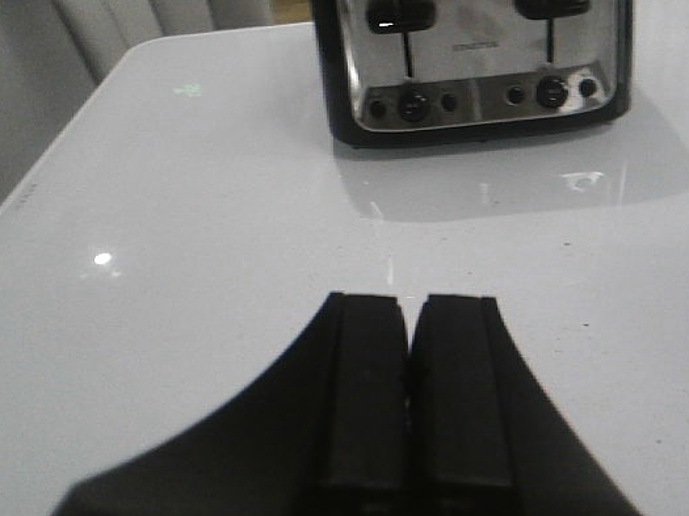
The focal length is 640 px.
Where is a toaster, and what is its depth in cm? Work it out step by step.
Location: (471, 24)
Edges: (315, 28), (631, 28)
Span in pixels = 631 − 315 = 316 px
Actual span ≈ 24.9 cm
Distance = focal length × actual span ÷ span in pixels = 640 × 24.9 ÷ 316 = 50.4 cm
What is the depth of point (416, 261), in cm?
44.2
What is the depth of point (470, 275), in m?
0.426
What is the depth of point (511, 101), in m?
0.532
